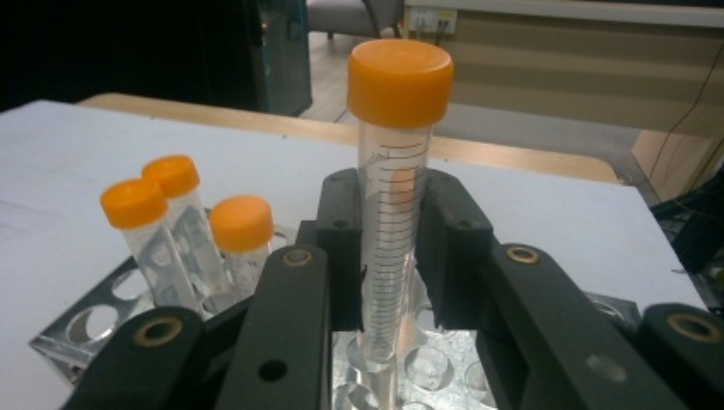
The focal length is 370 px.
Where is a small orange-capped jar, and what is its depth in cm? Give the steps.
Pixel: (243, 224)
Edges: (224, 253), (271, 233)
Span in the image = sqrt((271 - 224)**2 + (253 - 233)**2) = 51 px
Actual span ~ 1.7 cm
Distance from the camera = focal length * actual span / span in the image = 370 * 1.7 / 51 = 12.3 cm
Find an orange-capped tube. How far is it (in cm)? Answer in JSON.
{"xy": [403, 98], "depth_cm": 6.4}
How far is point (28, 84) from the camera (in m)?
0.985
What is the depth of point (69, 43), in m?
1.072
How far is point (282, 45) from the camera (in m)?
1.747
